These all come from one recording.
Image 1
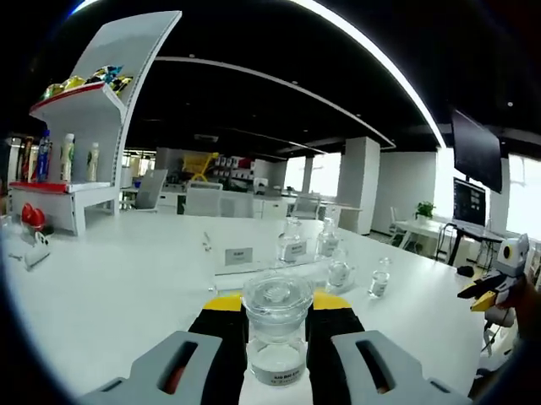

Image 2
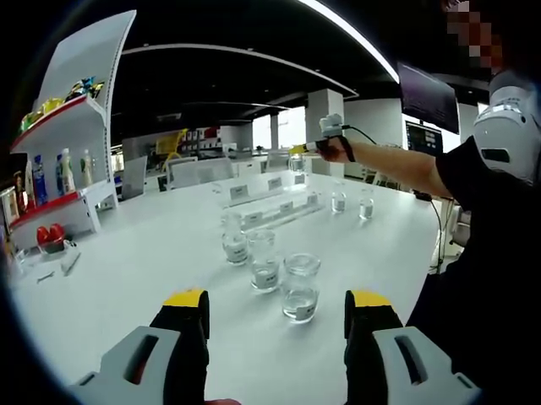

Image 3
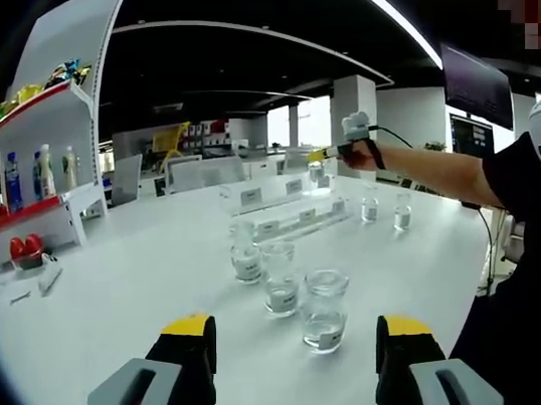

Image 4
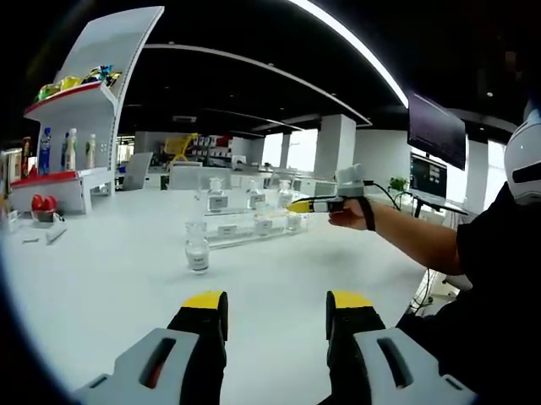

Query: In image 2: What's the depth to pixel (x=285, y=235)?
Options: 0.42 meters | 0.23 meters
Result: 0.42 meters
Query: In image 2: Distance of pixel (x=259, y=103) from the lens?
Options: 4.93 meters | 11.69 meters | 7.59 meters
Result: 4.93 meters
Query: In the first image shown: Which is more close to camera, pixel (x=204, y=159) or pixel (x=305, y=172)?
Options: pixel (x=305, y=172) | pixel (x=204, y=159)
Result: pixel (x=204, y=159)
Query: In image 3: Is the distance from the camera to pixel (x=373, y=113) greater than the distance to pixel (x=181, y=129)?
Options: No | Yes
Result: Yes
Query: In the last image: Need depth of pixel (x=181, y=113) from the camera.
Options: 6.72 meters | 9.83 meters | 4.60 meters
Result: 4.60 meters
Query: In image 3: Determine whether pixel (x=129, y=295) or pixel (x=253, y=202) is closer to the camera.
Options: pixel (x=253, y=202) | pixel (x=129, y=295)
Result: pixel (x=129, y=295)
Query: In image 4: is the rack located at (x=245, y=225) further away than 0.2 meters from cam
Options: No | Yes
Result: Yes
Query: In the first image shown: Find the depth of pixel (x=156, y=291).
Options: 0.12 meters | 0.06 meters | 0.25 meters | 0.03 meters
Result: 0.25 meters
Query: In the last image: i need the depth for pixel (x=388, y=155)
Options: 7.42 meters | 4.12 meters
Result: 4.12 meters
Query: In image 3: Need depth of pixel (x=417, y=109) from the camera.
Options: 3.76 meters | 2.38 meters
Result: 3.76 meters
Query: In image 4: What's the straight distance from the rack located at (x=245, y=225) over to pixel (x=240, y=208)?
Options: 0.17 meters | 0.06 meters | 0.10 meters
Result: 0.06 meters
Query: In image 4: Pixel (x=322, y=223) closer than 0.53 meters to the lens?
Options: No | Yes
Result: No
